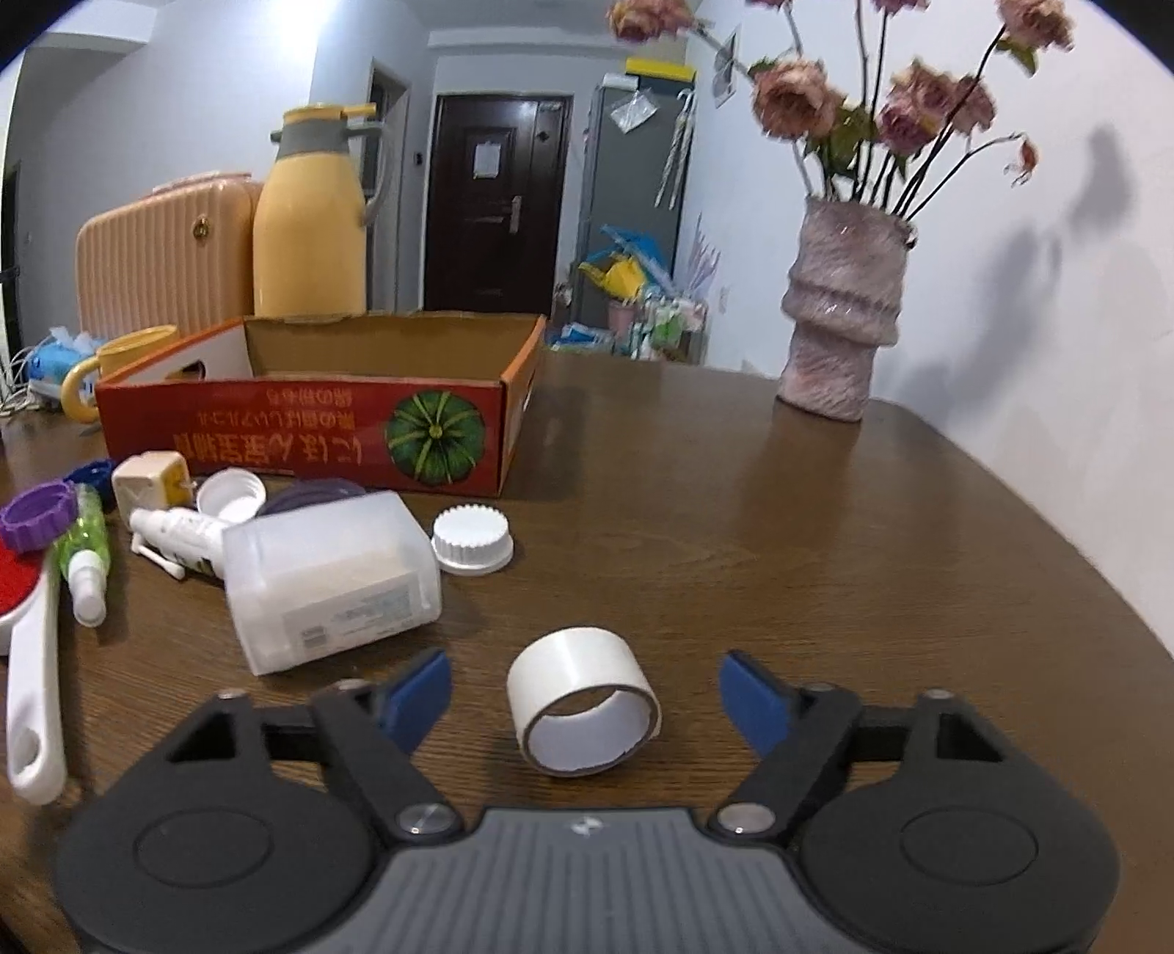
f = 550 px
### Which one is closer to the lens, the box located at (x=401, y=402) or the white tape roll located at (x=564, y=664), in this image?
the white tape roll

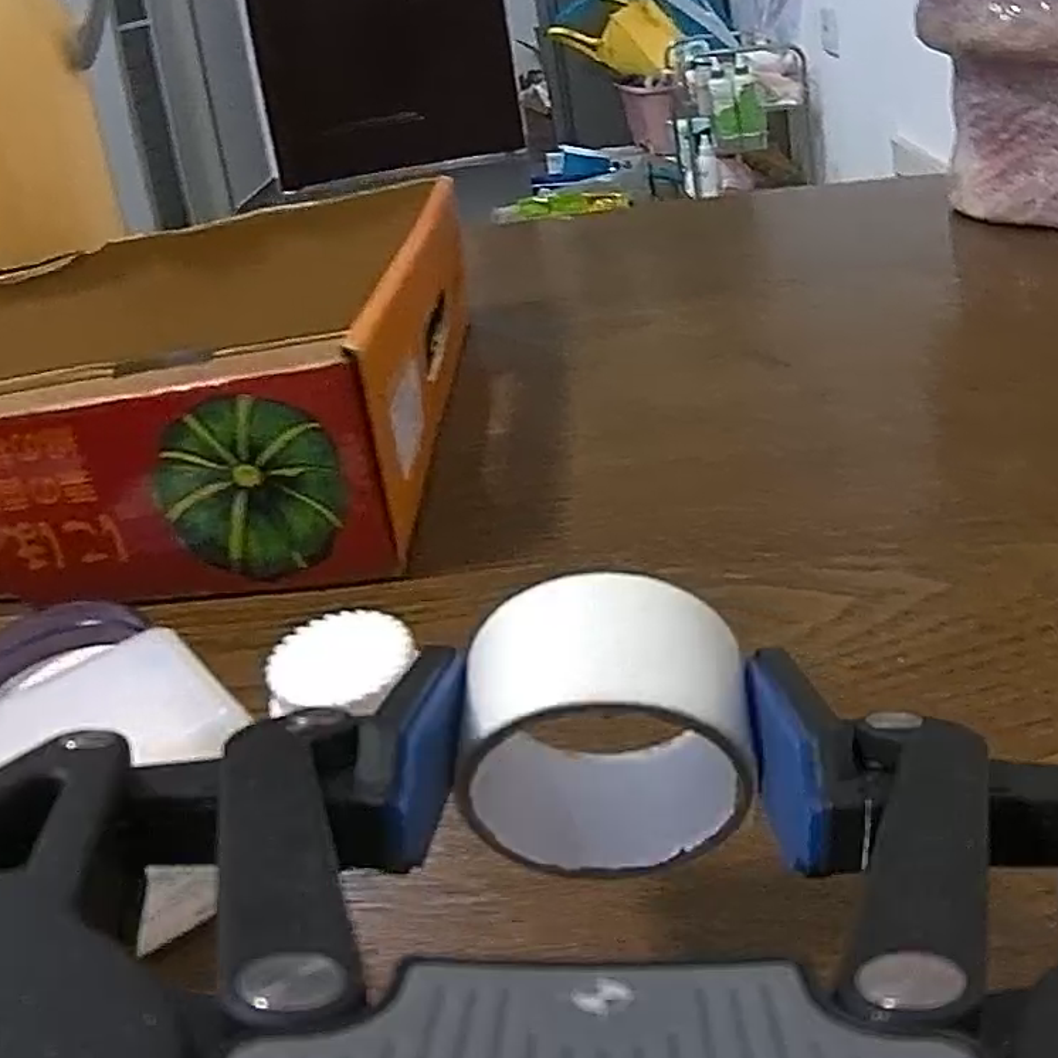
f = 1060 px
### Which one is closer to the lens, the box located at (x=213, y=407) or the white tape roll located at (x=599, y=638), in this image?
the white tape roll

